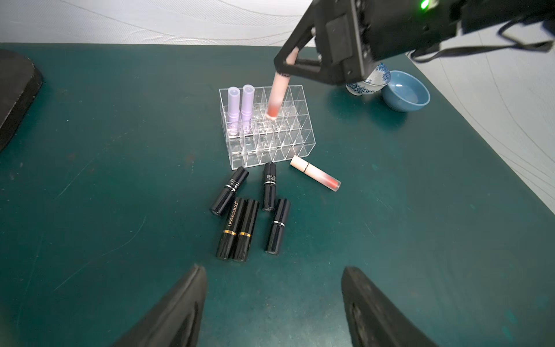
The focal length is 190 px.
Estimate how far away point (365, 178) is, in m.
0.365
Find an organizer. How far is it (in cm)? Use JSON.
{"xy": [266, 148], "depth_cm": 33.6}
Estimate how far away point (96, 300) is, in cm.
21.1
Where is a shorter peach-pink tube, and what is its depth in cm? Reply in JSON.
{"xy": [299, 163], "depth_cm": 33.5}
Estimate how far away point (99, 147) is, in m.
0.291
